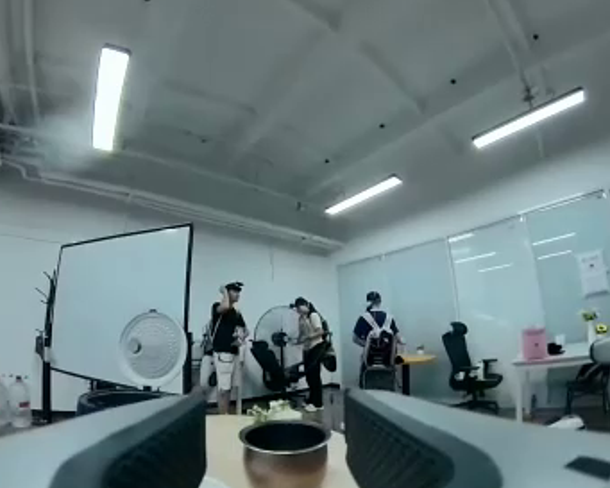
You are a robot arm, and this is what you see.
### How far does the camera sit from the pot near (x=287, y=460) in feet?
roughly 1.5 ft

### I want to know how far the surface at (x=480, y=129) is from the camera. I need it in feet.
roughly 11.0 ft

### how far is the surface at (x=480, y=129) from the pot near (x=287, y=460) in real life
I need it in feet.
roughly 14.2 ft

